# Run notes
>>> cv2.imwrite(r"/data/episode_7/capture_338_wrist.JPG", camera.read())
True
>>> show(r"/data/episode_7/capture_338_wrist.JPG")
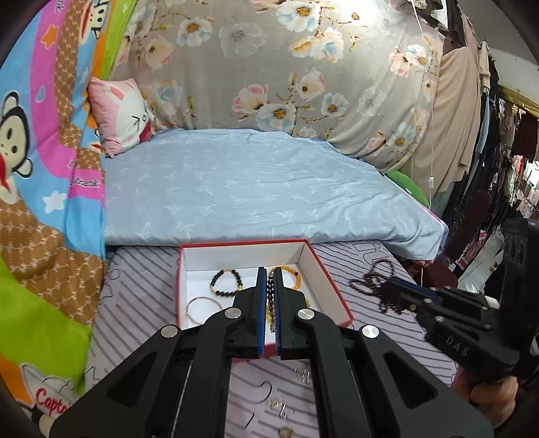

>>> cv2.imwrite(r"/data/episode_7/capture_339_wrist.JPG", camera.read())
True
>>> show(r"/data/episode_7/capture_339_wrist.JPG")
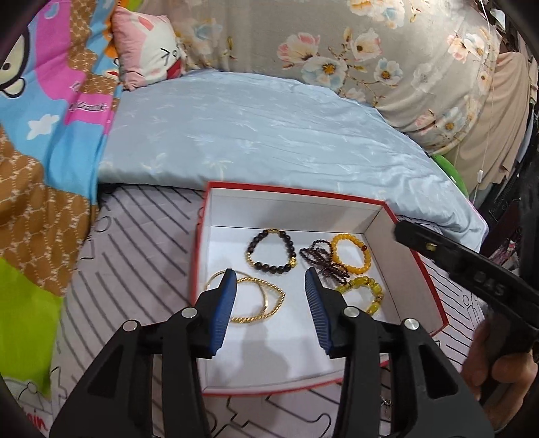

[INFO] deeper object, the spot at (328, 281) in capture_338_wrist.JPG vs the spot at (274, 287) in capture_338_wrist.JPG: spot at (328, 281) in capture_338_wrist.JPG
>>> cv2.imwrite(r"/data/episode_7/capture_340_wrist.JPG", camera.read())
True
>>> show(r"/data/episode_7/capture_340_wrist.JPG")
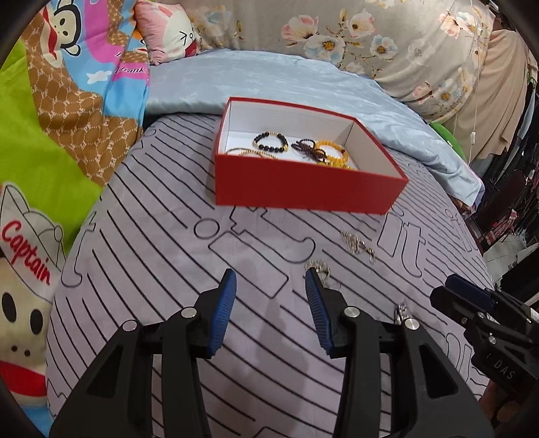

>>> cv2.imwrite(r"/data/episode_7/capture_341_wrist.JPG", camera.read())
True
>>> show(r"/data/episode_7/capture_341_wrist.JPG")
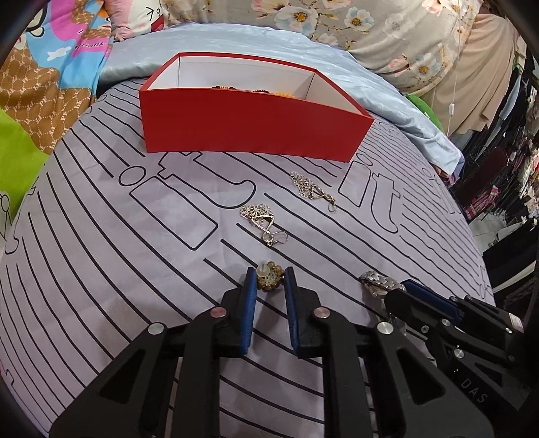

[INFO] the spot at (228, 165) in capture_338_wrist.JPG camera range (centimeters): 70.3
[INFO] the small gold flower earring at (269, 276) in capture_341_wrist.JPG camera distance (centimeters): 13.0
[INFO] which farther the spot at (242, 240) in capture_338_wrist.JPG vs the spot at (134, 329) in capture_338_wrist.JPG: spot at (242, 240) in capture_338_wrist.JPG
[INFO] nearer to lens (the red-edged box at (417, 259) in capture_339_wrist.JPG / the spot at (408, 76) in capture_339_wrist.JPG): red-edged box at (417, 259) in capture_339_wrist.JPG
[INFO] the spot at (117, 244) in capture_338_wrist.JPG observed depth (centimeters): 33.5
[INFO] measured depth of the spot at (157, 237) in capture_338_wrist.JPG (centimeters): 36.1
